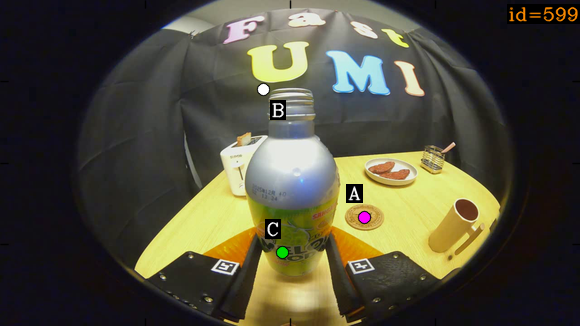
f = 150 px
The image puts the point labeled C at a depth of 0.099 m.
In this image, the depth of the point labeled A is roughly 0.274 m.
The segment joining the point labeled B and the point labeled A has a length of 0.681 m.
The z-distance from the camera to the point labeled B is 0.581 m.
